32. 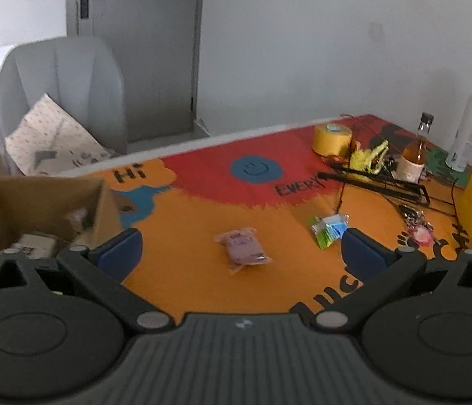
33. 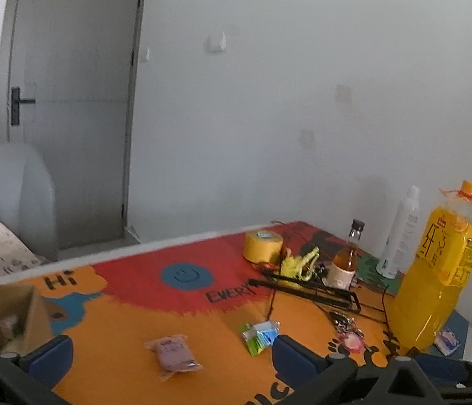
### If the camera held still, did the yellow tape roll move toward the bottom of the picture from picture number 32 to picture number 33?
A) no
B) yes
B) yes

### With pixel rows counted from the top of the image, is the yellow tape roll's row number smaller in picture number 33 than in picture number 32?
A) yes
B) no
B) no

